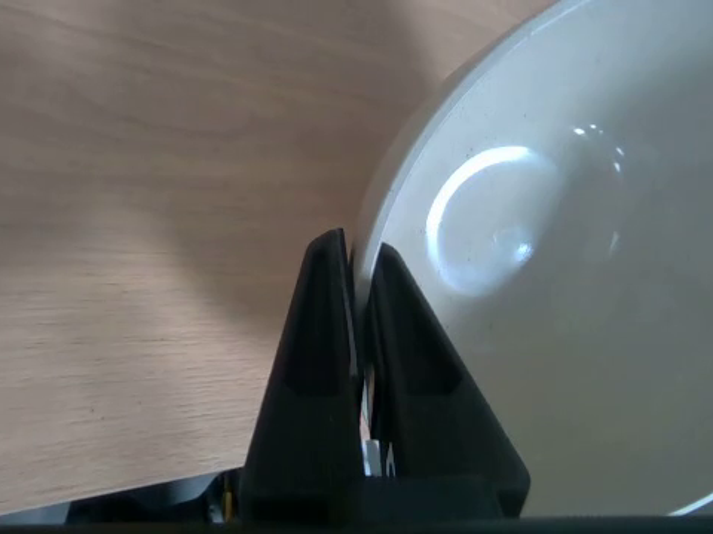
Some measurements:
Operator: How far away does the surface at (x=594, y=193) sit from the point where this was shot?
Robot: Roughly 0.183 m.
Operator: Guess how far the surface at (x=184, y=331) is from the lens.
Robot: Roughly 0.130 m.
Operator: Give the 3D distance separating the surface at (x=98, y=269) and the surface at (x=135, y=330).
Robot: Roughly 0.018 m.
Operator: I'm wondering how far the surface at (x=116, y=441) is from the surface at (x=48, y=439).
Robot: Roughly 0.016 m.
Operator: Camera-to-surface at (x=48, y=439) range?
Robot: Roughly 0.111 m.
